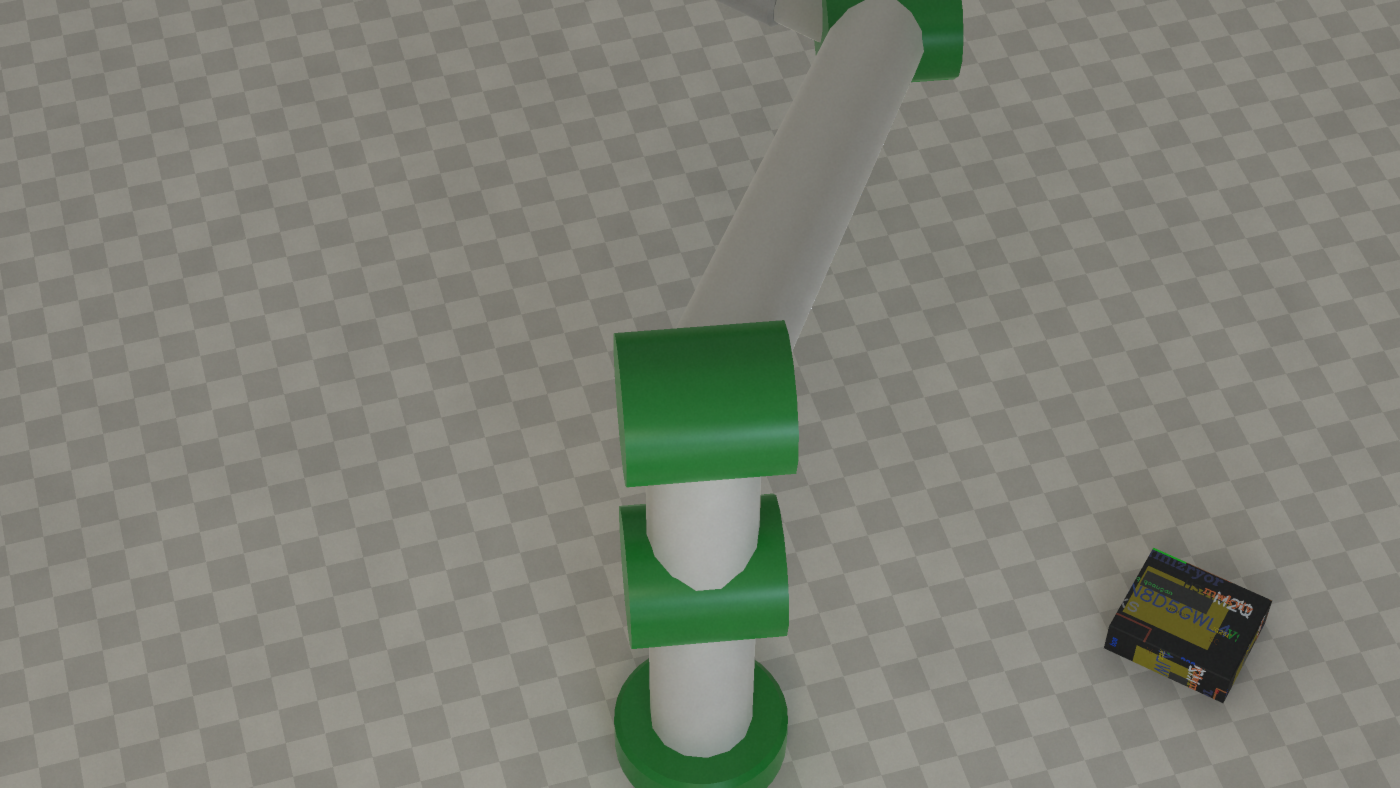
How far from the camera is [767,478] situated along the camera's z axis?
1.77m

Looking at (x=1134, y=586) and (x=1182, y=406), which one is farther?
(x=1182, y=406)

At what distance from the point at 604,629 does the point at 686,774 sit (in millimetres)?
145

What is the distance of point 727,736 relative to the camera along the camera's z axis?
1578 mm

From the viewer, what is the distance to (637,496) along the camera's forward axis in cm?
175.7

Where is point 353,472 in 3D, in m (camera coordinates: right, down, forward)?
(-0.240, 0.054, 1.769)

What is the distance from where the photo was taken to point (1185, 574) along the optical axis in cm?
168.5

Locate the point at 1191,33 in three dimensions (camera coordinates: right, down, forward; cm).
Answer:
(39.4, -28.9, 204.6)

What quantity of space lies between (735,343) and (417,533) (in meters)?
0.47

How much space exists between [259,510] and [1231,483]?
67.0 cm

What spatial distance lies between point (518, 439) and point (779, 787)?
0.33 meters

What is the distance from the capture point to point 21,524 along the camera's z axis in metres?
1.74

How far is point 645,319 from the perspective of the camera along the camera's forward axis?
6.091 feet

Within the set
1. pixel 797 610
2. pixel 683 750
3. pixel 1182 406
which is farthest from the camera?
pixel 1182 406

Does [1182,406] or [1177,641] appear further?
[1182,406]

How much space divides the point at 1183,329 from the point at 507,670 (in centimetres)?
56.0

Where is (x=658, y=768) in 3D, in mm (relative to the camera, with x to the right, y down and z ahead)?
(-26, 232, 1584)

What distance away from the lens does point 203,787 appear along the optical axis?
5.294 ft

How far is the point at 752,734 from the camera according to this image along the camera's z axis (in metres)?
1.60

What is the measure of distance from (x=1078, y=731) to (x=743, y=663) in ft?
0.83

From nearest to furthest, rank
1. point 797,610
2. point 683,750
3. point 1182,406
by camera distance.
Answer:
1. point 683,750
2. point 797,610
3. point 1182,406

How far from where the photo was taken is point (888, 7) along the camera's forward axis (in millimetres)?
1689
